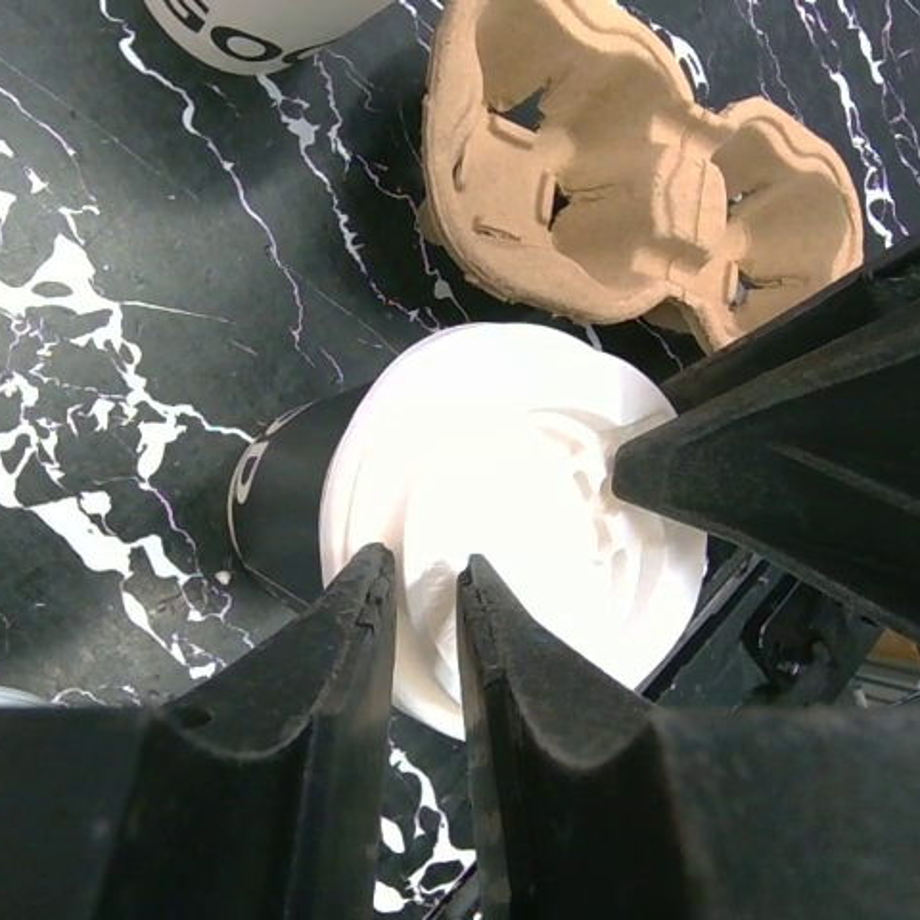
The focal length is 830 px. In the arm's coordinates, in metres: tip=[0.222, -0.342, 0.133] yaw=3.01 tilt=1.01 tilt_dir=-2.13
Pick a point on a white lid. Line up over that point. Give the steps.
White lid: pixel (493, 422)
Where the gripper would land: (418, 565)
Gap right in the picture ≈ 0.018 m
Gap up in the picture ≈ 0.027 m
Picture right, in the arm's axes = (cos(yaw), sin(yaw)) = (cos(3.01), sin(3.01)) = (-0.991, 0.131)
Picture up, in the arm's axes = (-sin(yaw), cos(yaw)) = (-0.131, -0.991)
Move = gap right · picture right + gap up · picture up = 0.018 · (-0.991, 0.131) + 0.027 · (-0.131, -0.991) = (-0.021, -0.024) m
Target = tip + move = (0.222, -0.342) + (-0.021, -0.024) = (0.201, -0.366) m
Distance to move = √((-0.021)² + (-0.024)²) = 0.032 m
Already lined up (within 0.02 m)? 0.032 ≥ 0.02, so no
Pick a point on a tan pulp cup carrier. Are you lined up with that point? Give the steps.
Tan pulp cup carrier: pixel (662, 209)
Where the gripper would land: (418, 565)
Gap right in the picture ≈ 0.140 m
Gap up in the picture ≈ 0.107 m
Picture right, in the arm's axes = (cos(yaw), sin(yaw)) = (cos(3.01), sin(3.01)) = (-0.991, 0.131)
Picture up, in the arm's axes = (-sin(yaw), cos(yaw)) = (-0.131, -0.991)
Move = gap right · picture right + gap up · picture up = 0.140 · (-0.991, 0.131) + 0.107 · (-0.131, -0.991) = (-0.153, -0.088) m
Target = tip + move = (0.222, -0.342) + (-0.153, -0.088) = (0.069, -0.430) m
Distance to move = √((-0.153)² + (-0.088)²) = 0.177 m
Lined up (within 0.02 m)? 0.177 ≥ 0.02, so no
